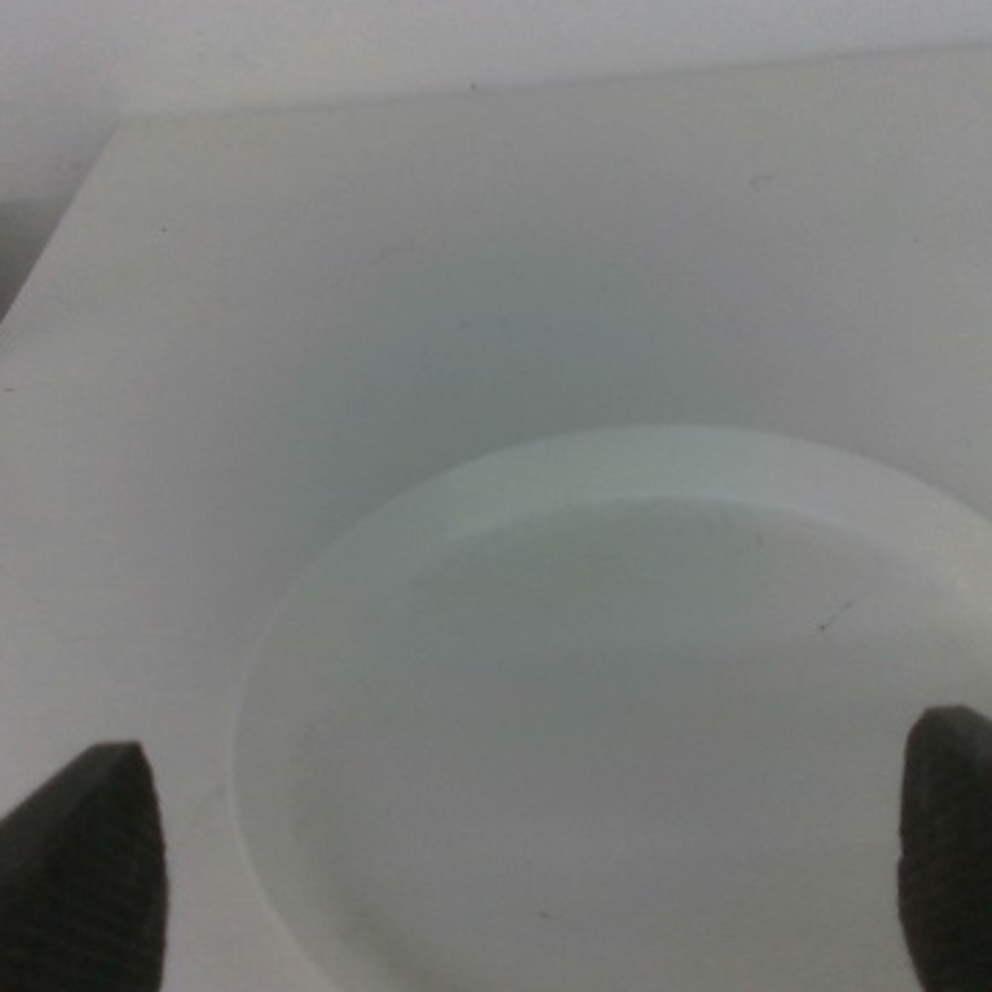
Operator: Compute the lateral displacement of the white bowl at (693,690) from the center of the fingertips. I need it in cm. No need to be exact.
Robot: Estimate: 4cm right.
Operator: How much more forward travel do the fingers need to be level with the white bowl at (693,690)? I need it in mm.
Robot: That'd be 150mm.
